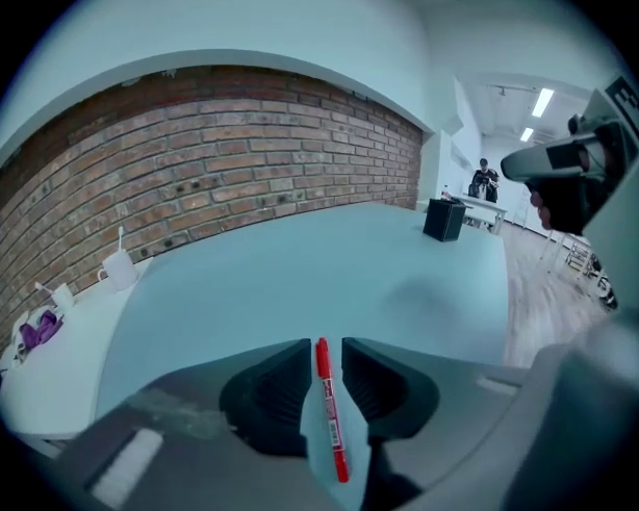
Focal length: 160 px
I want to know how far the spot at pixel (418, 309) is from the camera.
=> Estimated at 200 mm.
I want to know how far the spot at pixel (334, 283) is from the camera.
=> Estimated at 267 mm.
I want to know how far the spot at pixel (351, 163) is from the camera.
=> Estimated at 815 mm.
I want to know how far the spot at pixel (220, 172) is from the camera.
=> Estimated at 485 mm.
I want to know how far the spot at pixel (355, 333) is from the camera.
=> Estimated at 178 mm.
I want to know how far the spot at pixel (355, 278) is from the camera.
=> Estimated at 278 mm.
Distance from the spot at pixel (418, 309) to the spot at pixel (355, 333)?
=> Around 105 mm, point to point.
